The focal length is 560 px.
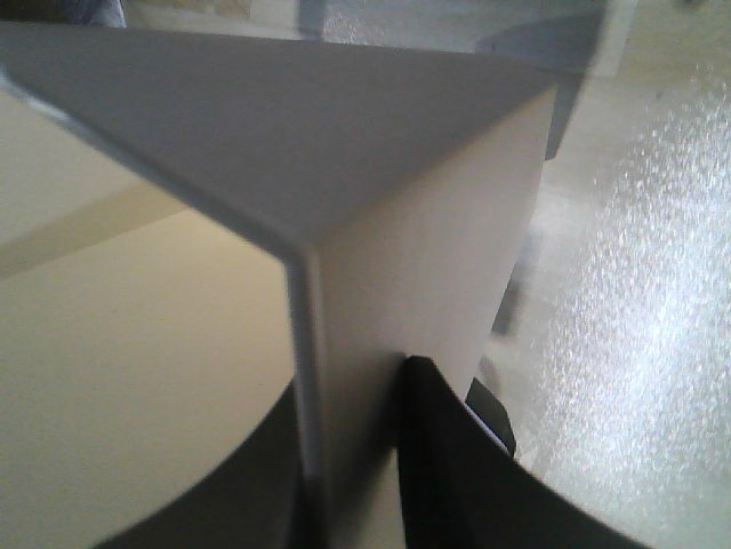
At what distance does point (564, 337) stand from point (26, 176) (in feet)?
1.799

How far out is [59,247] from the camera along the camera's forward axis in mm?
391

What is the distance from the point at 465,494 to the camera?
0.231 feet

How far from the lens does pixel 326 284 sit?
6.9cm

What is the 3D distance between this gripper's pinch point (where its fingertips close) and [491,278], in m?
0.089

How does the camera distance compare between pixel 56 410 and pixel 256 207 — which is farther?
pixel 56 410

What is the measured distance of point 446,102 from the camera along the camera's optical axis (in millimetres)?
138

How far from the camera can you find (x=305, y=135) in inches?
4.07

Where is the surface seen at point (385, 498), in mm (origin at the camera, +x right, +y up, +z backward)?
(4, -52, -121)

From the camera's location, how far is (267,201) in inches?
3.11

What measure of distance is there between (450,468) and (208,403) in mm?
238

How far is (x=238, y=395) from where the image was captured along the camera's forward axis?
303 mm

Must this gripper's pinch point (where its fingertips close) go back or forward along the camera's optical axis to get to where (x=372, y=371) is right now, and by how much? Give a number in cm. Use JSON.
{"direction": "back", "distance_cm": 2.5}

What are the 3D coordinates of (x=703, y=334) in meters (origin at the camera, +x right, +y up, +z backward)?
(0.340, -0.081, -0.579)

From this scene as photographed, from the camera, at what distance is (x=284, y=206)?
8.5 cm

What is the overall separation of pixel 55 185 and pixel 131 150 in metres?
0.351

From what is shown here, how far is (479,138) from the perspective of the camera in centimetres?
11.7

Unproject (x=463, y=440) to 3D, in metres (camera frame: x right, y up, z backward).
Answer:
(0.014, -0.028, -0.085)

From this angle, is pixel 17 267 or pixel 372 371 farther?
pixel 17 267

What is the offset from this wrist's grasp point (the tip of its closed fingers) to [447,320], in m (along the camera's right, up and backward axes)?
(0.020, 0.014, -0.018)

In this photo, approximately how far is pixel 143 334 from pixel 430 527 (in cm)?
29.3

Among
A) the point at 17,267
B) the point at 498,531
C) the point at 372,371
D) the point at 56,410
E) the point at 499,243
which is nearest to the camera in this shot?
the point at 498,531

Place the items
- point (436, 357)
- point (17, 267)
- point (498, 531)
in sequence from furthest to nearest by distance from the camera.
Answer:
point (17, 267) → point (436, 357) → point (498, 531)

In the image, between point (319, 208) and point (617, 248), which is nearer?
point (319, 208)

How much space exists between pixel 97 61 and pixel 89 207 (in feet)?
1.048

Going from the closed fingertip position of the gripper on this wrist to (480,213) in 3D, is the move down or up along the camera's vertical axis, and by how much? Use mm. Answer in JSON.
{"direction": "up", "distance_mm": 40}

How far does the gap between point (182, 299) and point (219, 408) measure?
0.121 meters
